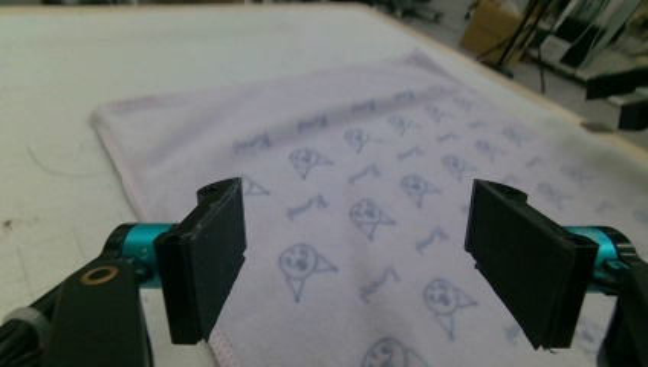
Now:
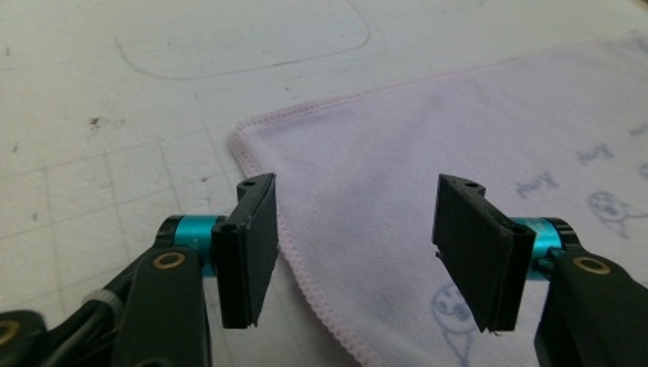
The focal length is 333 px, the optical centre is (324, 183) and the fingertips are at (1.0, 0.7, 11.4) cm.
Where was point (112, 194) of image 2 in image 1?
[27, 286]
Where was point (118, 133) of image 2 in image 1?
[32, 231]
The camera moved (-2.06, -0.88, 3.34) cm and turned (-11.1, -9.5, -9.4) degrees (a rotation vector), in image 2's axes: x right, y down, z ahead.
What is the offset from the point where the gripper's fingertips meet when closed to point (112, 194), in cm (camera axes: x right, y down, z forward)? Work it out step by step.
In image 1: (27, 286)
Lens distortion: small
Corrected for the turn = (27, 286) rotated by (11.1, 9.5, 9.4) degrees = (114, 173)
Parallax in y = 173 - 194 = -21 px
Pixels from centre = 173 - 183 = -10 px
Depth = (focal length * move down - pixels from centre * move ahead) / parallax = (333 * (-0.88) - (-10) * 3.34) / (-21) = (-293.04 - (-33.4)) / (-21) = -259.64 / (-21) = 12.4 cm
Right of the camera = (x - centre x) * depth / focal length = (112 - 324) * 12.4 / 333 = -7.9 cm
Down from the camera = (y - centre y) * depth / focal length = (194 - 183) * 12.4 / 333 = 0.4 cm
From the fingertips = (right, down, depth) - fingertips = (-7.9, 0.4, 12.4) - (1.0, 0.7, 11.4) = (-8.9, -0.3, 1.0) cm
Would closing now pinch that exact spot? no
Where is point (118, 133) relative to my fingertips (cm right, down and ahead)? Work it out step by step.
In image 1: (32, 231)
Lens distortion: small
Corrected for the turn = (32, 231) rotated by (11.1, 9.5, 9.4) degrees = (119, 126)
Parallax in y = 126 - 133 = -7 px, too small to triangulate
Depth by eye ≈ 13.4 cm
Right of the camera = (x - centre x) * depth / focal length = (118 - 324) * 13.4 / 333 = -8.3 cm
Down from the camera = (y - centre y) * depth / focal length = (133 - 183) * 13.4 / 333 = -2.0 cm
From the fingertips = (right, down, depth) - fingertips = (-8.3, -2.0, 13.4) - (1.0, 0.7, 11.4) = (-9.3, -2.7, 2.0) cm
Would closing now pinch that exact spot? no
